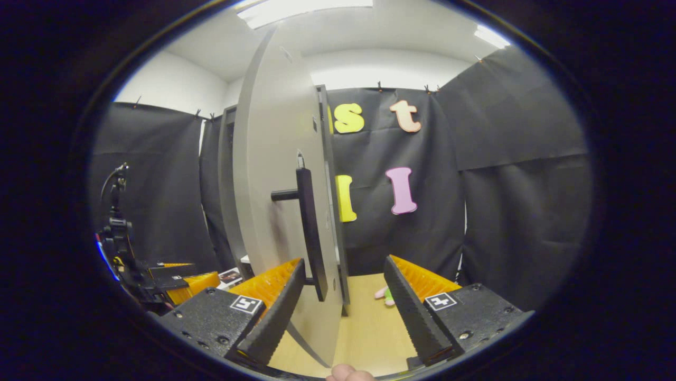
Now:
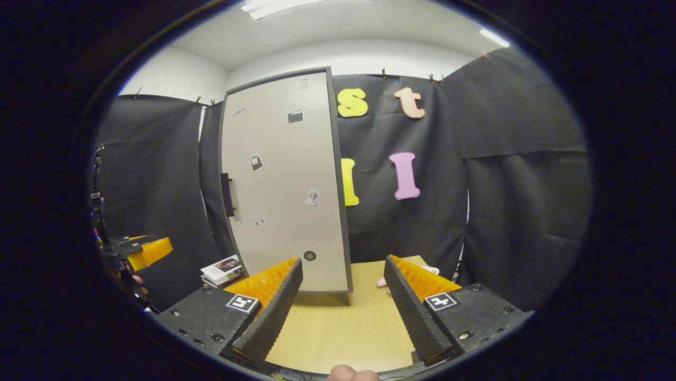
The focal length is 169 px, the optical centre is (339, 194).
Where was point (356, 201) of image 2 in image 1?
[353, 217]
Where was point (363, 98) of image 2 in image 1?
[359, 113]
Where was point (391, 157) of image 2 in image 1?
[387, 173]
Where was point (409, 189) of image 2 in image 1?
[406, 204]
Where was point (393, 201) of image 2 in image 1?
[390, 216]
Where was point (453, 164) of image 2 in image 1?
[450, 176]
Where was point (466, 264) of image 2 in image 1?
[465, 274]
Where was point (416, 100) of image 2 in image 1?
[412, 113]
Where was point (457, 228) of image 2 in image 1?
[454, 239]
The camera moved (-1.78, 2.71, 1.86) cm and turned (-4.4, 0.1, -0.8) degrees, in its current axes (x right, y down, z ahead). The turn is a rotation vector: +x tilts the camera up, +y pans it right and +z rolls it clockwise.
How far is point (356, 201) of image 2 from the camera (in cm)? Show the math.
In image 1: (353, 217)
Lens distortion: small
With the camera's turn undone = (353, 217) rotated by (4.4, -0.1, 0.8) degrees = (352, 204)
Parallax in x = 352 − 356 = -4 px, too small to triangulate
Estimated depth ≈ 99.7 cm
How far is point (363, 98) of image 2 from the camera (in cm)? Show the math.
In image 1: (359, 113)
Lens distortion: too large to triangulate
Estimated depth ≈ 95.8 cm
